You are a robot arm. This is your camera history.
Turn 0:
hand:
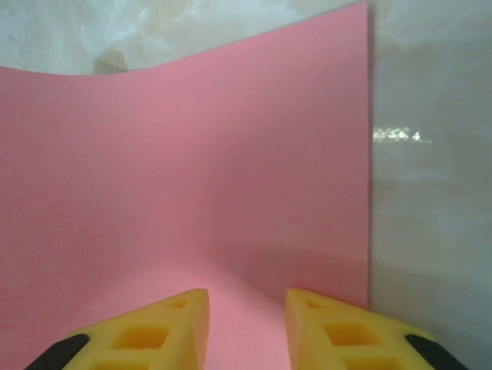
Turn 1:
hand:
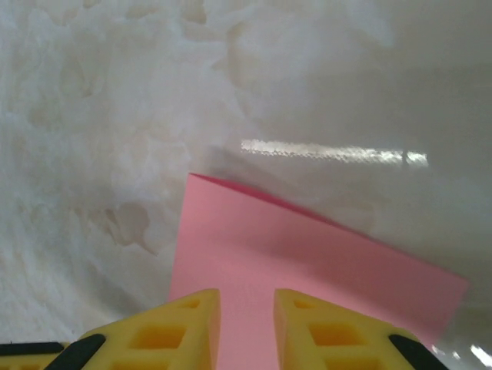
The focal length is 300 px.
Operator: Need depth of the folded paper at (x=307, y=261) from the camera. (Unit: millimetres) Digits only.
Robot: 106
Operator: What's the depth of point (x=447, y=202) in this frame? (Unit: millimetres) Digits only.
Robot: 82
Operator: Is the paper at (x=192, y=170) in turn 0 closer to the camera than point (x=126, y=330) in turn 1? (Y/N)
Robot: N.
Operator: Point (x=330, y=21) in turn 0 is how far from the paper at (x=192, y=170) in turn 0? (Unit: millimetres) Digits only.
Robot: 60
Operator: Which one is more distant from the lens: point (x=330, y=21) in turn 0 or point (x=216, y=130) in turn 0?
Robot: point (x=216, y=130) in turn 0
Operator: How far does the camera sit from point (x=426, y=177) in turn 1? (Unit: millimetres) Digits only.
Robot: 84
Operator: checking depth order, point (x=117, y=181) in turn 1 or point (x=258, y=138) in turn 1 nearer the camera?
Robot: point (x=258, y=138) in turn 1
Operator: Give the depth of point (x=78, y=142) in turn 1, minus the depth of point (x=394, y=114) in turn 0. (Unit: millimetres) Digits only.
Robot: 113
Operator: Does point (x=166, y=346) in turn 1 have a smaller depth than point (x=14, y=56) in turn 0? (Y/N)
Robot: Y.
